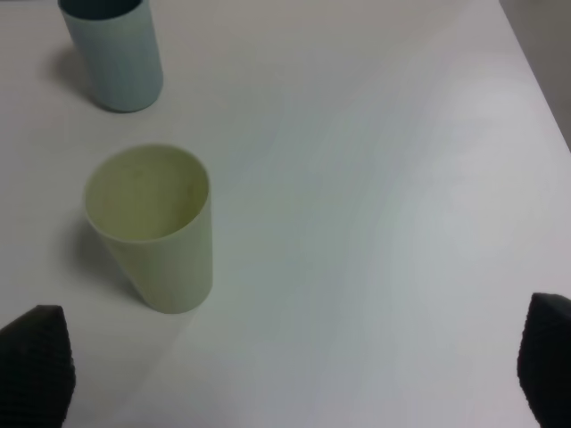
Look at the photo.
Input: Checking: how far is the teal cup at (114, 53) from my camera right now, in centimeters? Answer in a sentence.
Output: The teal cup at (114, 53) sits 44.8 cm from the camera.
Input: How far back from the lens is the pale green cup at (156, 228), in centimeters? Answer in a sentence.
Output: The pale green cup at (156, 228) sits 38.8 cm from the camera.
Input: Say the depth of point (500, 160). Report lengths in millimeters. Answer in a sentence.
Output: Seen from the camera, point (500, 160) lies at a depth of 507 mm.
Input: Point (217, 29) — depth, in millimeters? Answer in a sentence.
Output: The estimated depth of point (217, 29) from the camera is 596 mm.
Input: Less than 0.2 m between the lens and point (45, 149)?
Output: no
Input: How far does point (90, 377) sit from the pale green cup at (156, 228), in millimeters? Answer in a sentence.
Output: From the pale green cup at (156, 228) to point (90, 377) it is 109 mm.
